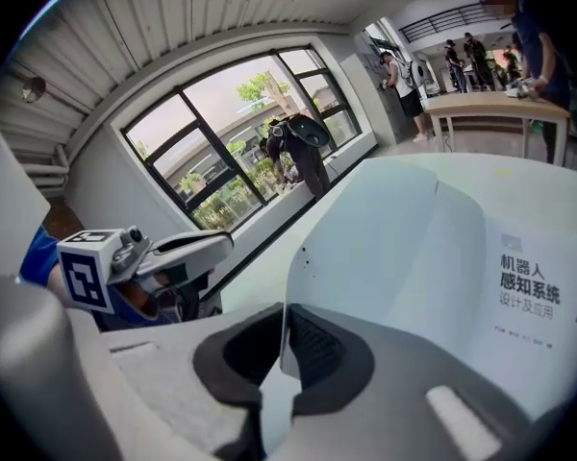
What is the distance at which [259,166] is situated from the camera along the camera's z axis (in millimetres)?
2075

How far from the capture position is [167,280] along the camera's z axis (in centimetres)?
11.6

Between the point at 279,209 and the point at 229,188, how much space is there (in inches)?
30.84

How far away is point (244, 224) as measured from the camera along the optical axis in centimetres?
209.8

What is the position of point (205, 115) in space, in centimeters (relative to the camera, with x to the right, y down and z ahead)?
(-114.7, -159.2, 153.4)

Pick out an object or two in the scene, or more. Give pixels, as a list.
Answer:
- thin cover (384, 247)

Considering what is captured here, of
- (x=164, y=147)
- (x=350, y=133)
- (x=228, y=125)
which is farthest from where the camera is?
(x=350, y=133)

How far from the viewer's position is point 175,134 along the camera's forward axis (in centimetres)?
142.0

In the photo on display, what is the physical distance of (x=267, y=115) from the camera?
1.907 metres

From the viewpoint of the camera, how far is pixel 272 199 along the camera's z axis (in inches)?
87.86

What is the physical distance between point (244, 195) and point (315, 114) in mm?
1851

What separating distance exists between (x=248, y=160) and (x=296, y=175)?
74.6 centimetres

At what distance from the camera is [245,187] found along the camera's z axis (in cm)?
204.5

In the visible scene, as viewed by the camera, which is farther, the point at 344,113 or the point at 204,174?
the point at 344,113

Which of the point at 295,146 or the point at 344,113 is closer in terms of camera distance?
the point at 295,146

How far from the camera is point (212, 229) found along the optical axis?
197.9 centimetres

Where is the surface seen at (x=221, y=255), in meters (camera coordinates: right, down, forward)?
(-0.075, 0.029, 0.153)

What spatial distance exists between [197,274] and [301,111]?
112.90 inches
